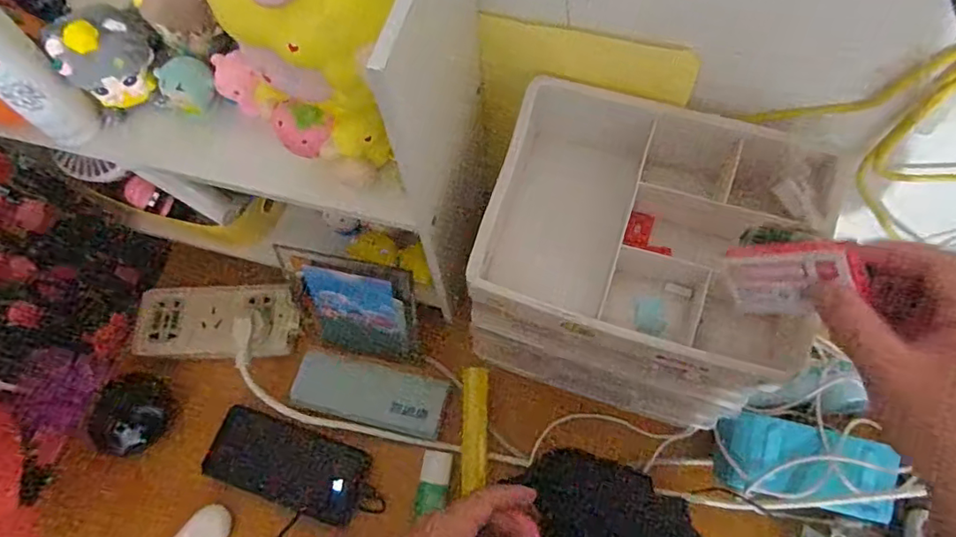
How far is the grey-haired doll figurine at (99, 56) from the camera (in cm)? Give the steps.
Endpoints: (42, 42), (155, 42)
True span ≈ 8.7 cm
Apparent span = 155 - 42 = 113 px
Focal length ≈ 560 px
Distance from the camera = focal length · true span / apparent span = 560 · 8.7 / 113 = 43.1 cm
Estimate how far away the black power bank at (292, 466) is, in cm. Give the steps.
Endpoints: (215, 435), (384, 503)
True span ≈ 18.4 cm
Apparent span = √((384 - 215)² + (503 - 435)²) = 182 px
Distance from the camera = focal length · true span / apparent span = 560 · 18.4 / 182 = 56.6 cm
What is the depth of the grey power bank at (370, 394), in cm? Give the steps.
Endpoints: (296, 373), (442, 413)
True span ≈ 15.6 cm
Apparent span = √((442 - 296)² + (413 - 373)²) = 151 px
Distance from the camera = focal length · true span / apparent span = 560 · 15.6 / 151 = 57.9 cm
